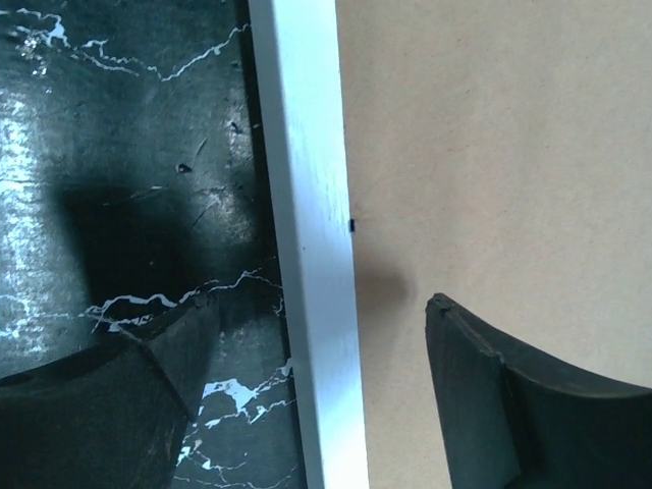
camera to the point at (397, 281) distance pls
Measure in cm. Answer in a sentence.
From the viewpoint of this photo, the point at (397, 281) is 17 centimetres away.
camera to the point at (389, 343) distance pls
Measure in cm. Answer in a sentence.
The distance from the camera to the point at (389, 343) is 18 centimetres.
How far does the point at (389, 343) sit from the point at (206, 454)? Measure in cm. Answer in a sentence.
The segment joining the point at (206, 454) and the point at (389, 343) has a length of 8 centimetres.
From this vantage point, how far off is the point at (206, 454)? Measure in cm. Answer in a sentence.
The point at (206, 454) has a depth from the camera of 17 centimetres.
Which one is less deep in the scene, the point at (183, 309) or the point at (252, 141)? Answer in a sentence.
Between the point at (183, 309) and the point at (252, 141), the one that comes first in depth is the point at (183, 309).
how far is it the point at (19, 268) to the point at (397, 281)
Measure in cm. Answer in a sentence.
A straight line from the point at (19, 268) to the point at (397, 281) would be 12 centimetres long.
Can you tell how far the point at (19, 268) is from the camera? Measure in cm. Answer in a sentence.
The point at (19, 268) appears at a camera distance of 13 centimetres.
What's the range from the camera to the point at (641, 193)? Measure in cm. Tell me briefly.
The depth of the point at (641, 193) is 20 centimetres.
